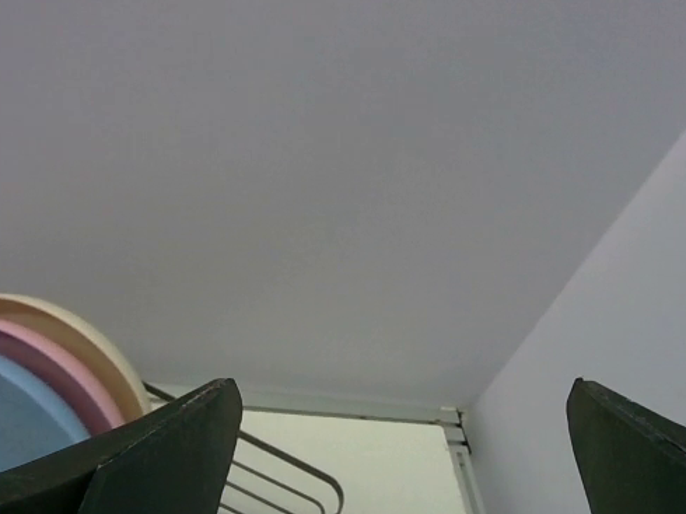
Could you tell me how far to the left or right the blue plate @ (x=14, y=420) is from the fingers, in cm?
Around 27.1cm to the left.

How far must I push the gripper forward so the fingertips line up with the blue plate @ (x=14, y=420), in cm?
Around 11.1cm forward.

